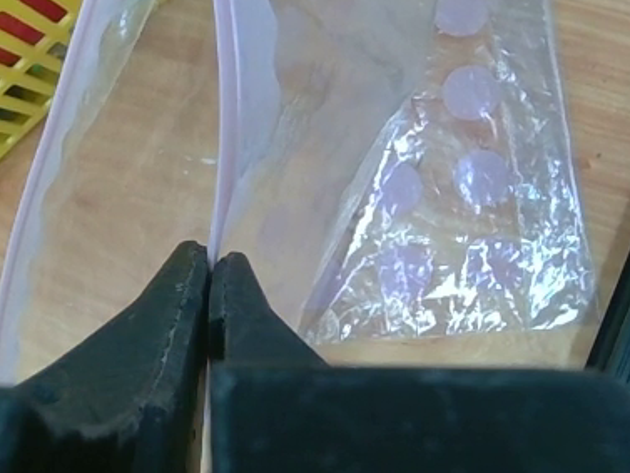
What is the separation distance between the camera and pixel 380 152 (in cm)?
35.6

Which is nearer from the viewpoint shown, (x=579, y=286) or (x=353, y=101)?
(x=579, y=286)

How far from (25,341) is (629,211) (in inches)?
11.89

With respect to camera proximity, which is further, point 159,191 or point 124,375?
point 159,191

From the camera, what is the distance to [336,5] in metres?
0.362

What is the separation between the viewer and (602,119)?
34.1 cm

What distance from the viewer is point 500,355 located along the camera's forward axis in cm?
34.0

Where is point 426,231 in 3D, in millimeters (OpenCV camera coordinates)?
(52, -3, 348)

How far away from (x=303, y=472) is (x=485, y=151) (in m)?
0.328

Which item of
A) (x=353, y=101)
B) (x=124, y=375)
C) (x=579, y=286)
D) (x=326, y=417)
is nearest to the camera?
(x=326, y=417)

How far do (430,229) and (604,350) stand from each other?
0.088m

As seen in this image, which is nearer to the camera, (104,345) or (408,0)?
(104,345)

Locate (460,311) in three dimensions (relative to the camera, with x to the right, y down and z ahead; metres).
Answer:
(0.066, 0.034, 0.344)

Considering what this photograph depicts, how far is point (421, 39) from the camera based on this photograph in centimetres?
35.6

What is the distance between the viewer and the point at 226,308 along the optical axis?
0.348ft

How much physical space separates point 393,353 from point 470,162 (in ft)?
0.317

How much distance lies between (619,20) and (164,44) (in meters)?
0.224

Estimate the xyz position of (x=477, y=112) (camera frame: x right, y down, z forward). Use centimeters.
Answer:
(7.7, -6.0, 34.8)

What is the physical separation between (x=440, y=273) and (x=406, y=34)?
11.9 cm

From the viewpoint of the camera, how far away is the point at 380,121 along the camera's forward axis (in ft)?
1.176

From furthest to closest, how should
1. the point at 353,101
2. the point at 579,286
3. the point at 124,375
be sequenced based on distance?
the point at 353,101 → the point at 579,286 → the point at 124,375

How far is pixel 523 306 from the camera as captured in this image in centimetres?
34.0

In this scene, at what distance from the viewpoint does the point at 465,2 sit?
0.353m
